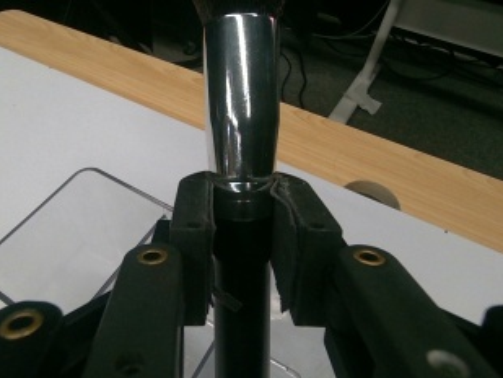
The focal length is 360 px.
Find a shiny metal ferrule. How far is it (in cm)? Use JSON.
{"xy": [240, 36], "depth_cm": 9.3}
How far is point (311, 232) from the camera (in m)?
0.076
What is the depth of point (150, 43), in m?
1.528
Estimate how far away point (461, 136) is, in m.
1.353
